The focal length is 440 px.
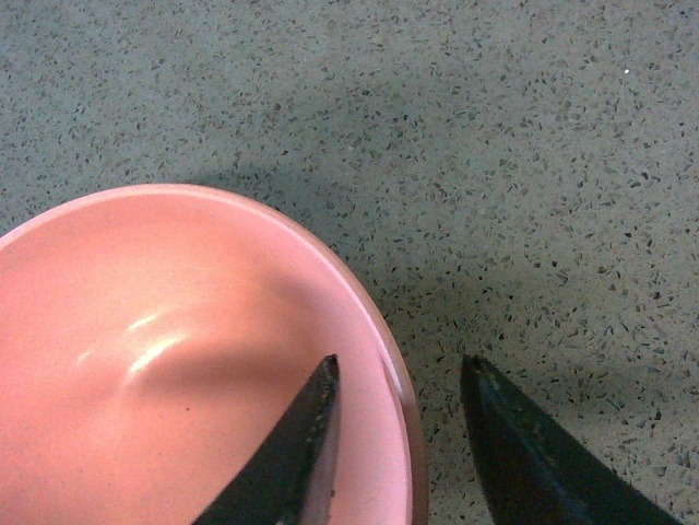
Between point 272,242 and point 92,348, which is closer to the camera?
point 272,242

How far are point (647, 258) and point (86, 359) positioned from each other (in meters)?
0.186

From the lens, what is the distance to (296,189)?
0.169 m

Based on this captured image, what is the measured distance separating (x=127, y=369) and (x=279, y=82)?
0.420 feet

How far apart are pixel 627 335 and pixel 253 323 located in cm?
12.0

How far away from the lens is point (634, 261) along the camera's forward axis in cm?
13.9

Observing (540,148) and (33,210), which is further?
(33,210)

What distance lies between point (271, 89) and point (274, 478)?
0.534 feet

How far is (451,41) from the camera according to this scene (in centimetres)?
17.4

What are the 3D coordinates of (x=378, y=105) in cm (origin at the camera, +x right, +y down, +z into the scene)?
(1.1, -6.4, 17.2)

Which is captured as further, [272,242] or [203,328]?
[203,328]

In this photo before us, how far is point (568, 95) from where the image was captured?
0.521 feet

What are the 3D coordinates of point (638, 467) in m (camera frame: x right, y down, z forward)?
(0.083, 0.058, 0.125)

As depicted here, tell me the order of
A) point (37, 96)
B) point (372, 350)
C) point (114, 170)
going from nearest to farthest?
1. point (372, 350)
2. point (114, 170)
3. point (37, 96)

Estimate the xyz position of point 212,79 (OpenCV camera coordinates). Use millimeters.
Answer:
(-61, -84, 192)

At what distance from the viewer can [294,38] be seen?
0.189 metres

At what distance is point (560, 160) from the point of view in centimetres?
15.3

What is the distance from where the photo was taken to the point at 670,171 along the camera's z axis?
0.145m

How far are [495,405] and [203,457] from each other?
0.343ft

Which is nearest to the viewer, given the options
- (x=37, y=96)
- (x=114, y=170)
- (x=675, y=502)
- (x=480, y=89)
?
(x=675, y=502)

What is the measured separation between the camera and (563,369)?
0.443ft

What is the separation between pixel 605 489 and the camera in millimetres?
61

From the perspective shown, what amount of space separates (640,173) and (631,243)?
0.026 m
